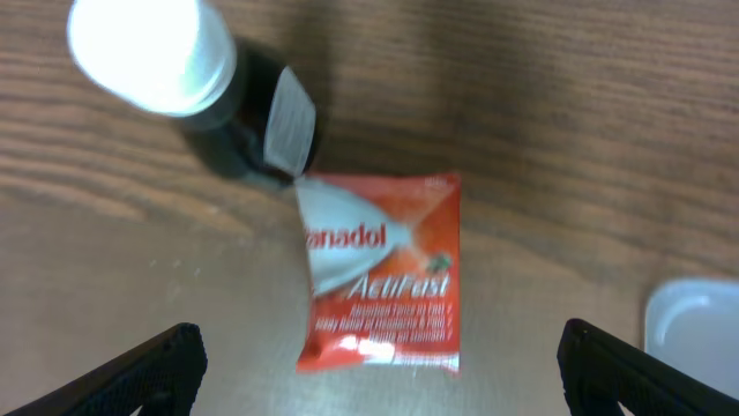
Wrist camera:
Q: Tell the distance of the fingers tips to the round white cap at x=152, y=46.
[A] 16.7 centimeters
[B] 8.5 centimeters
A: B
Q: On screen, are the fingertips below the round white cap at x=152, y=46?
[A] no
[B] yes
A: B
